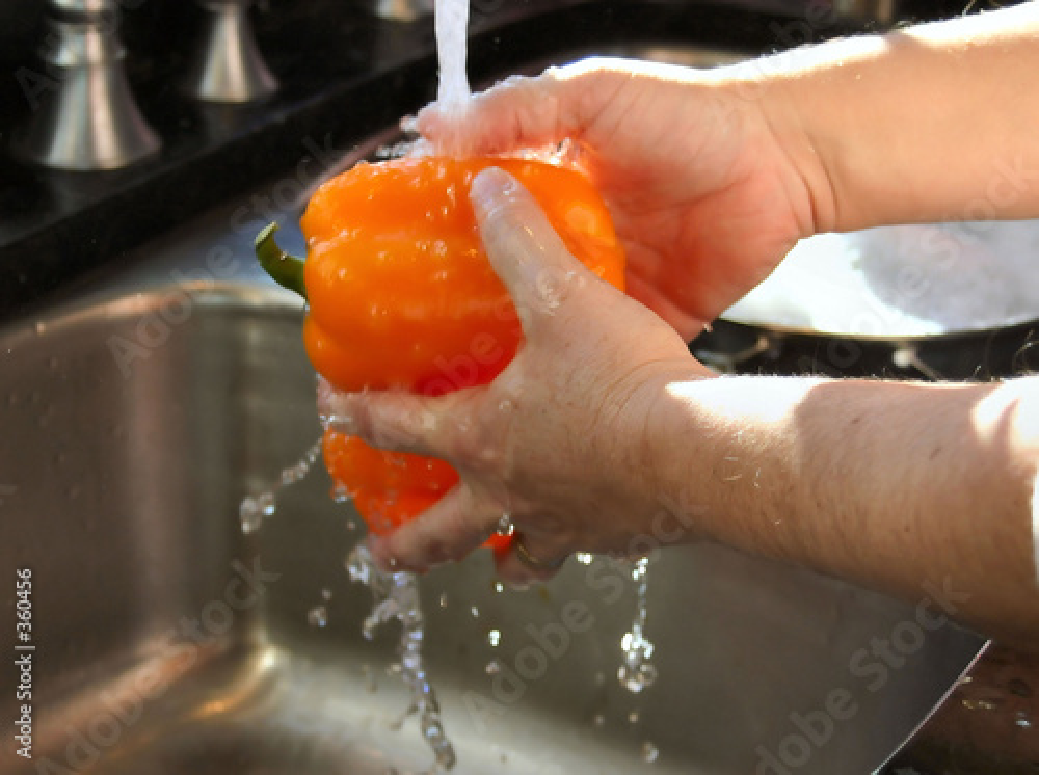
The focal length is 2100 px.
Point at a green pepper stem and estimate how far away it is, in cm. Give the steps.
Location: (279, 262)
Edge pixels: (258, 233), (304, 298)
Size in the image = sqrt((304 - 258)**2 + (298 - 233)**2) = 80 px
True size ~ 2.2 cm
Distance from the camera = focal length * true size / size in the image = 2100 * 2.2 / 80 = 57.8 cm
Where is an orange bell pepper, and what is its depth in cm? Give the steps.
Location: (416, 300)
Edge pixels: (333, 478), (487, 158)
Size in the image = sqrt((487 - 333)**2 + (478 - 158)**2) = 355 px
True size ~ 9.5 cm
Distance from the camera = focal length * true size / size in the image = 2100 * 9.5 / 355 = 56.2 cm
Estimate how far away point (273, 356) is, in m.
0.71
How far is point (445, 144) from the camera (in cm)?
57.2
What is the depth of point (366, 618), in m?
0.73
